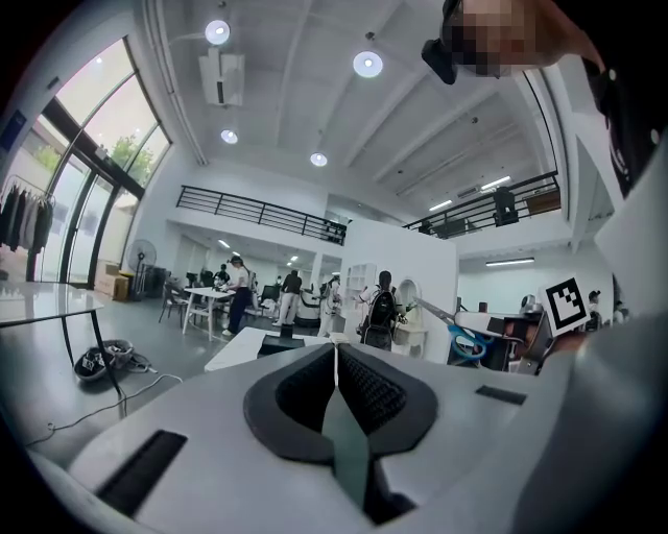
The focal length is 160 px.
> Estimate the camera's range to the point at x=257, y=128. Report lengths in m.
4.114
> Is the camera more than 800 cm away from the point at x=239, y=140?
No.
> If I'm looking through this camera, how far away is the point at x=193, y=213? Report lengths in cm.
398.2
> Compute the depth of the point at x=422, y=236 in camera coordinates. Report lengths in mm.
2605
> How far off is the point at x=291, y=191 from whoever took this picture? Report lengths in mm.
5437
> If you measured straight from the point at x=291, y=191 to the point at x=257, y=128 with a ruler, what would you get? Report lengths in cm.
264.3
